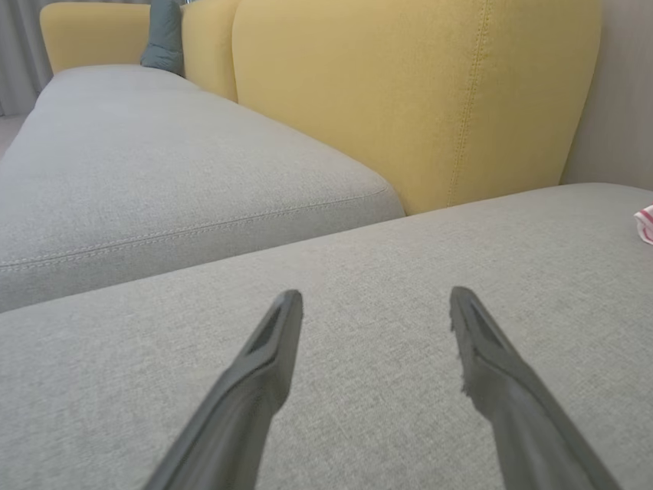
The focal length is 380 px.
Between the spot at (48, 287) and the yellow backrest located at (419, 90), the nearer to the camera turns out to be the spot at (48, 287).
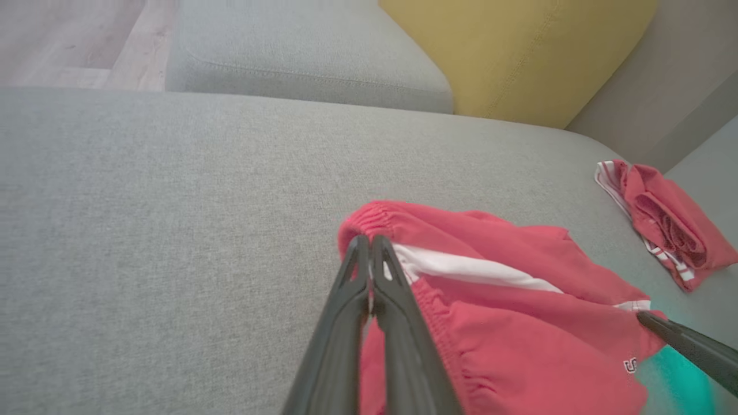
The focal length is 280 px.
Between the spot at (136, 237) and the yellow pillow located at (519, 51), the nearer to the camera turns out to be the spot at (136, 237).
